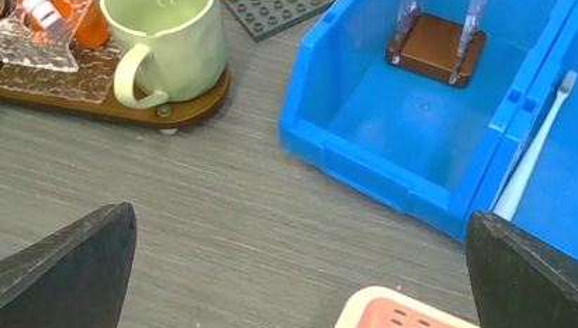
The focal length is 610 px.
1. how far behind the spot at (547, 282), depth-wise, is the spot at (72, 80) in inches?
16.7
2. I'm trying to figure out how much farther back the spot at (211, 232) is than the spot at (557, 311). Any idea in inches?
14.9
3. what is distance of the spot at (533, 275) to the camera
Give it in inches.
4.1
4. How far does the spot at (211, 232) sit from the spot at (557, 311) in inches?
15.4
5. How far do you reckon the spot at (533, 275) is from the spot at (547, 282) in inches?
0.2
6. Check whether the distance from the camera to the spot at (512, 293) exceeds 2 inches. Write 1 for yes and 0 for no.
1
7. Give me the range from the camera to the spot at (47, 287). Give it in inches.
4.1
